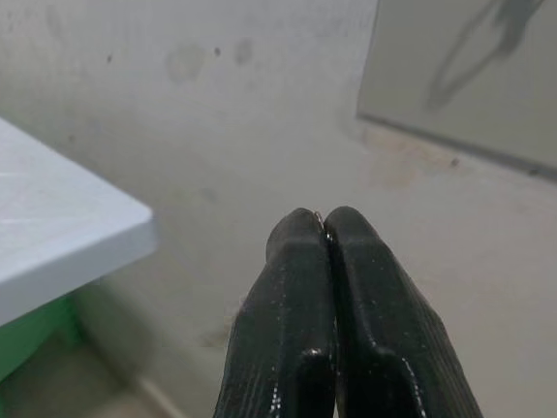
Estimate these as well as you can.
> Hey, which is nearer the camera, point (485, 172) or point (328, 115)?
point (485, 172)
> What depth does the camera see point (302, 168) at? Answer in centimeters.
41.6 cm
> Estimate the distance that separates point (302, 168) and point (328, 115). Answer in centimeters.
6.7 cm
